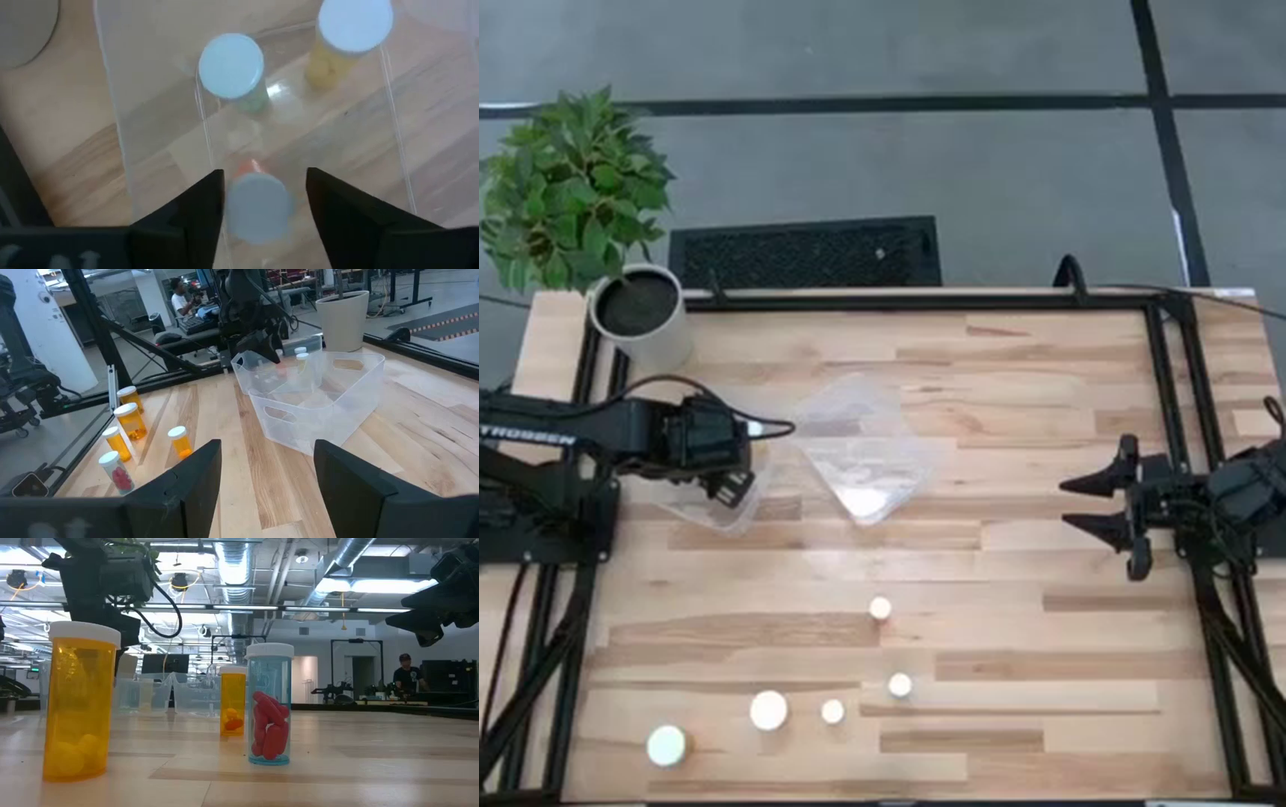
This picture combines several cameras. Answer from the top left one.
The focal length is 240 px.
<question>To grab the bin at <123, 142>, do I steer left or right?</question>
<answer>left</answer>
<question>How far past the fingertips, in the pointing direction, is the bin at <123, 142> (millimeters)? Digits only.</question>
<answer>62</answer>
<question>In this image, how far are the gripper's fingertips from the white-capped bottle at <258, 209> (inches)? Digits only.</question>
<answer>0.7</answer>
